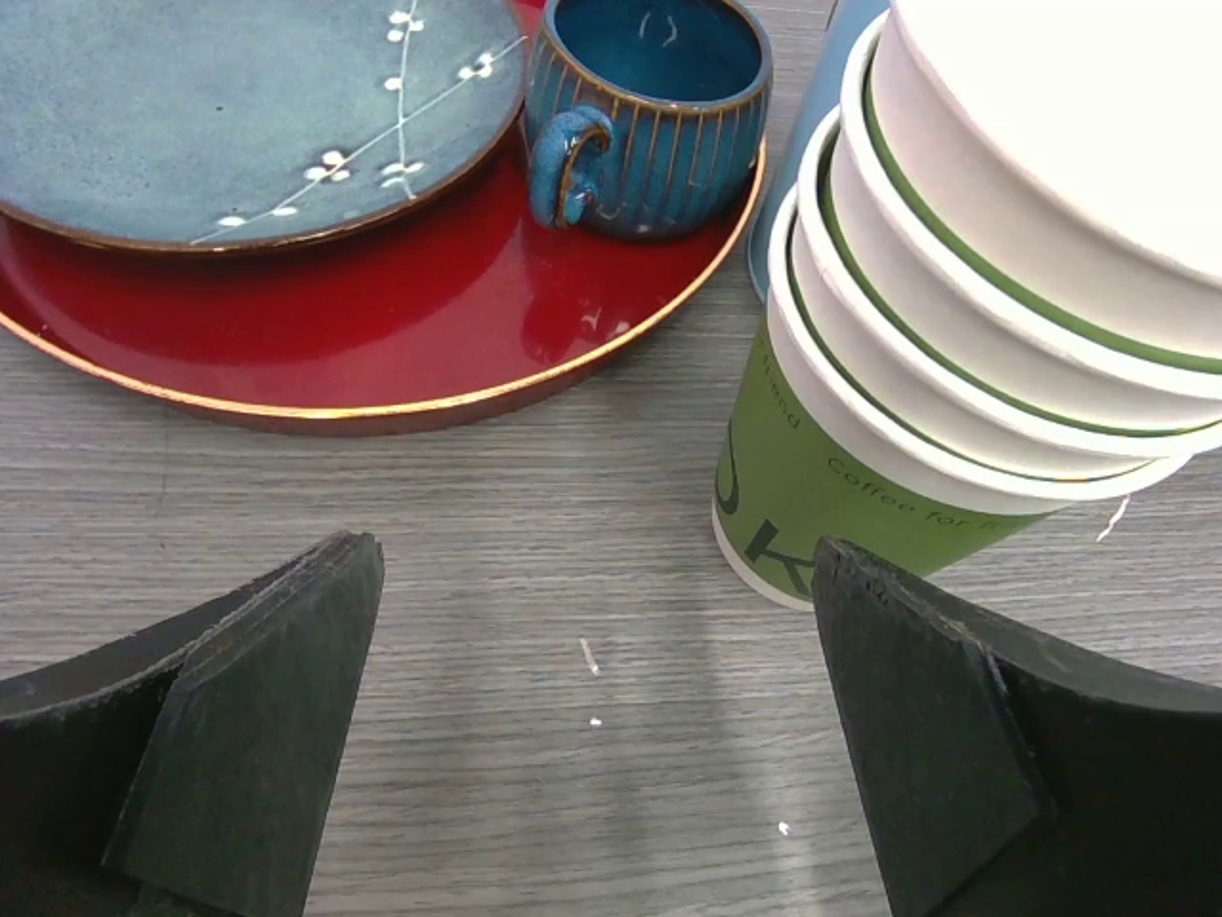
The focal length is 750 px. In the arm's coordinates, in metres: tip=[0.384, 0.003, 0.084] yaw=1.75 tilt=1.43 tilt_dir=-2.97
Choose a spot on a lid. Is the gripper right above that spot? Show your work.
Lid: at (1093, 94)
Where the gripper would land: (574, 658)
Error right in the image ~ 0.052 m
Error up in the image ~ 0.021 m
Image right, in the arm's axes = (cos(yaw), sin(yaw)) = (cos(1.75), sin(1.75)) = (-0.178, 0.984)
Image up, in the arm's axes = (-sin(yaw), cos(yaw)) = (-0.984, -0.178)
Move = error right * image right + error up * image up = 0.052 * (-0.178, 0.984) + 0.021 * (-0.984, -0.178) = (-0.030, 0.047) m
Goal = tip + move = (0.384, 0.003) + (-0.030, 0.047) = (0.354, 0.050) m
Length of the move = sqrt((-0.030)**2 + 0.047**2) = 0.056 m
Lined up (within 0.02 m)? 0.056 >= 0.02, so no
